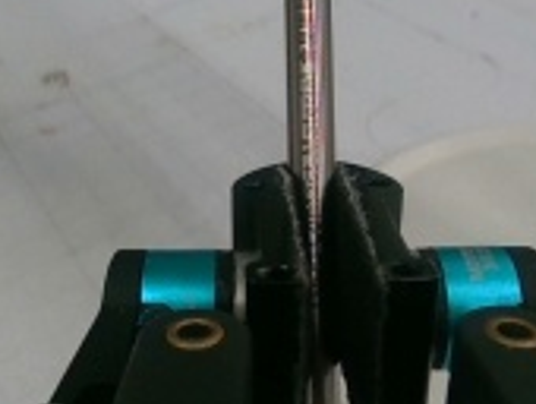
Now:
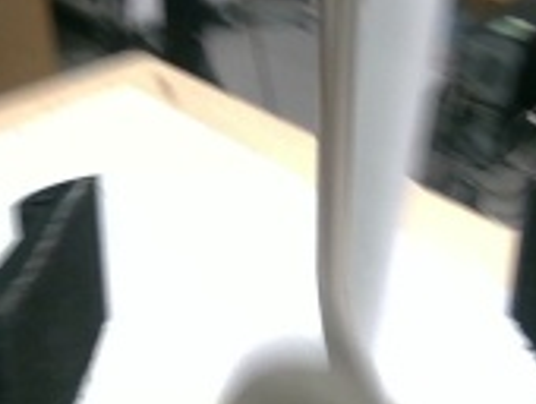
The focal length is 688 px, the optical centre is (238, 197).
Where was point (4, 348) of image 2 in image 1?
on the gripper
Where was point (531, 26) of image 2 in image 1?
out of view
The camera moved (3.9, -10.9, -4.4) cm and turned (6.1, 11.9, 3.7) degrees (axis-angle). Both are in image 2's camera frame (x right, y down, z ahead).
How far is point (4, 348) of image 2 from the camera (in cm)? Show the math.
Match in image 1: it moves with the camera, so can't triangulate
Depth by eye ≈ 7.0 cm
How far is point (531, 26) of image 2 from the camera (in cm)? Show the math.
Match in image 1: out of view, so can't triangulate
Depth by eye ≈ 164.9 cm
